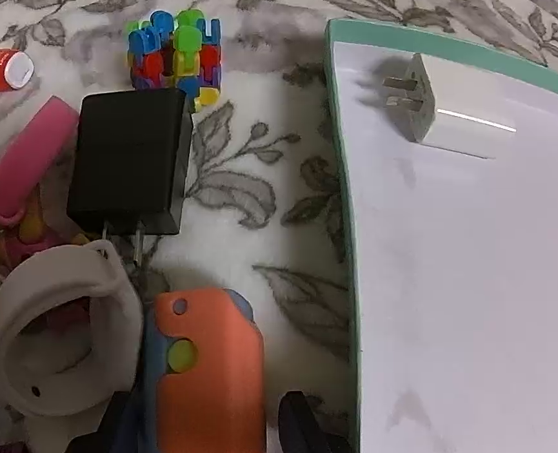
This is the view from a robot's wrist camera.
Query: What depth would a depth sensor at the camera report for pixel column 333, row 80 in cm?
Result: It's 14.6 cm away.
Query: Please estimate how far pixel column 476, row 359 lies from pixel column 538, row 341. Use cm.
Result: Roughly 3.6 cm.
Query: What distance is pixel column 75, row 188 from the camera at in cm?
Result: 12.3 cm.
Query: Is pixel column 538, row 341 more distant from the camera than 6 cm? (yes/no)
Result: Yes.
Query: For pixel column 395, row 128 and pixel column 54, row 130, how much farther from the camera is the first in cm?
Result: Looks like 5.3 cm.
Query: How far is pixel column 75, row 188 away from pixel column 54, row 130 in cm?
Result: I'd say 2.3 cm.
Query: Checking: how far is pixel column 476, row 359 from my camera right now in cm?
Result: About 13.2 cm.
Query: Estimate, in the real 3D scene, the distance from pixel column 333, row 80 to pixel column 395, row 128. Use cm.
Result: Roughly 4.2 cm.
